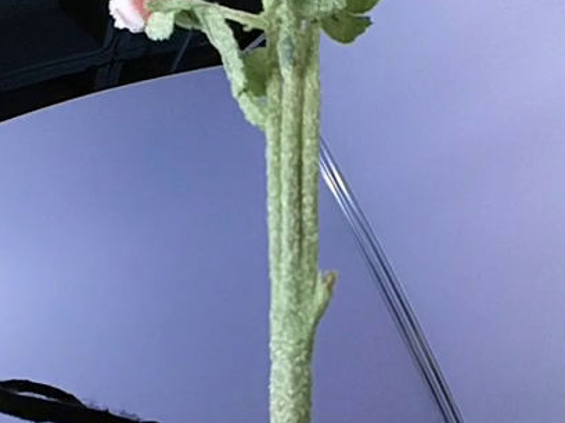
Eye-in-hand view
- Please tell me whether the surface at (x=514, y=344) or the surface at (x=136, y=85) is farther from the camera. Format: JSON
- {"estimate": "surface at (x=136, y=85)"}
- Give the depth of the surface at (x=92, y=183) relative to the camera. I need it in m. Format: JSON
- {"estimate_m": 0.738}
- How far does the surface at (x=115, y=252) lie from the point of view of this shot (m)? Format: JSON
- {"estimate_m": 0.716}
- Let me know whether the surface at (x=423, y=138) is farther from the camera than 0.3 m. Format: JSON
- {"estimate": true}
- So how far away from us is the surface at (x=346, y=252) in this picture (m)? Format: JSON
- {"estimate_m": 0.924}
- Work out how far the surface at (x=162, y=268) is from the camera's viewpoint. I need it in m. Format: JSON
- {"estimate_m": 0.740}
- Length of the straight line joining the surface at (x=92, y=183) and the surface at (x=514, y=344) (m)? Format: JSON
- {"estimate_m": 0.772}
